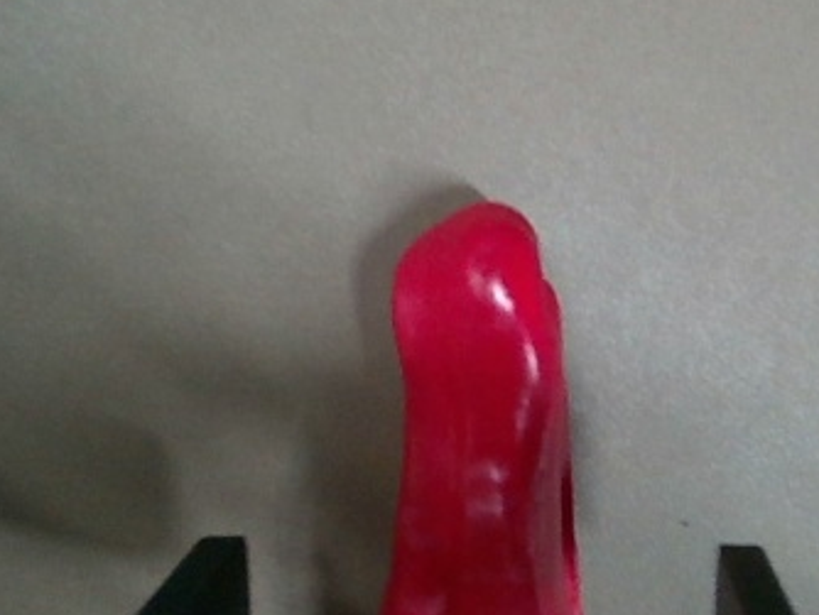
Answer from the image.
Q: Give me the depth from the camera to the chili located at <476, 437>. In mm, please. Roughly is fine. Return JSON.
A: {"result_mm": 146}
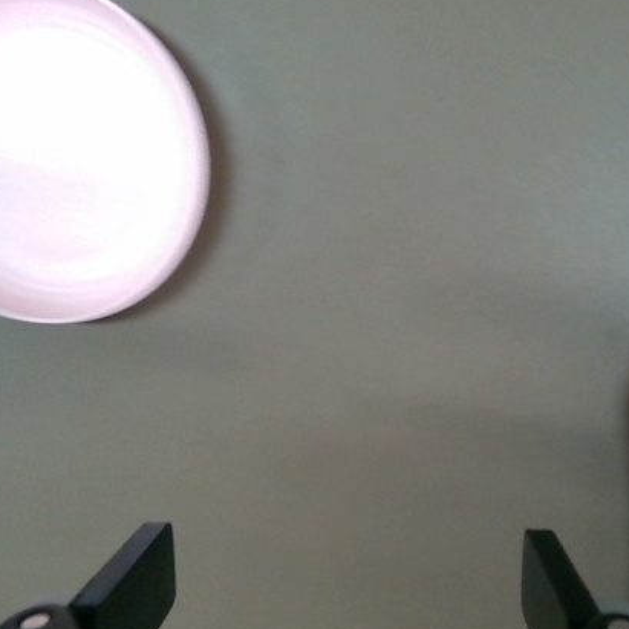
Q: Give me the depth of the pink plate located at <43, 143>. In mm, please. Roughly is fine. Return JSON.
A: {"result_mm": 358}
